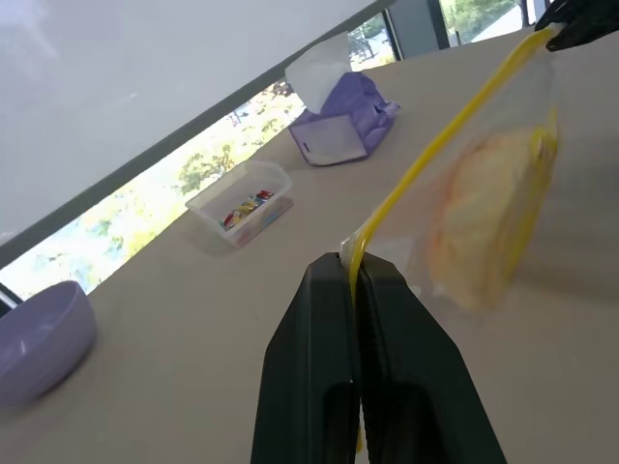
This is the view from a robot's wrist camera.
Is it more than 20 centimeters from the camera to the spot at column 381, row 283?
Nope.

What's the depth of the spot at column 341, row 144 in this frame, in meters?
0.439

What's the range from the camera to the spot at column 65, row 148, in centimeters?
59.0

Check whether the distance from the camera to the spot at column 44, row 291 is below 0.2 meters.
Nope.

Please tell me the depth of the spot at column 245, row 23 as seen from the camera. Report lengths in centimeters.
77.2

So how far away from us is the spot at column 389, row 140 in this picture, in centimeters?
44.3

